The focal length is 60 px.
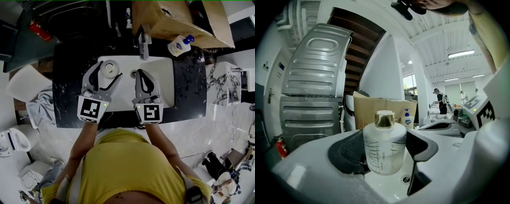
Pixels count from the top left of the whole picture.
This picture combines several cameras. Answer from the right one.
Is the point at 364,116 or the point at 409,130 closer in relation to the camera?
the point at 409,130

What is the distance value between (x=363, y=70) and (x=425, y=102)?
6.144ft

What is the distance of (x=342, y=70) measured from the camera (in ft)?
1.701

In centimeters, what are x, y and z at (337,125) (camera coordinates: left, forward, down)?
(34.0, 36.6, 17.9)

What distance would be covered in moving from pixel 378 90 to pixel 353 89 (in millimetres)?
1241

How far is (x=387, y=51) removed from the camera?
3.541 feet

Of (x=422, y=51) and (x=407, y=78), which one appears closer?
(x=422, y=51)

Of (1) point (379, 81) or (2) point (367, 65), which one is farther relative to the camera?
(2) point (367, 65)

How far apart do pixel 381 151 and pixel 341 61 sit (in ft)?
2.109

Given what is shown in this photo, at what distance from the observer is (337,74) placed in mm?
385

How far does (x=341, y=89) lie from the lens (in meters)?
0.449

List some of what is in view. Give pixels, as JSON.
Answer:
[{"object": "drain", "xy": [405, 179]}]

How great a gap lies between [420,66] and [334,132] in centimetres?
205.3

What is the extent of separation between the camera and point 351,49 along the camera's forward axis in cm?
103.7

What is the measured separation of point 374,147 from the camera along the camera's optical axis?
0.200ft

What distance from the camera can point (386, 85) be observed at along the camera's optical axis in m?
1.118

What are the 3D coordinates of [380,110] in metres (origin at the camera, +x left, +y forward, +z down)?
(0.017, 0.354, 0.053)

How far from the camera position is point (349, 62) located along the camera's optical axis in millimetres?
1311
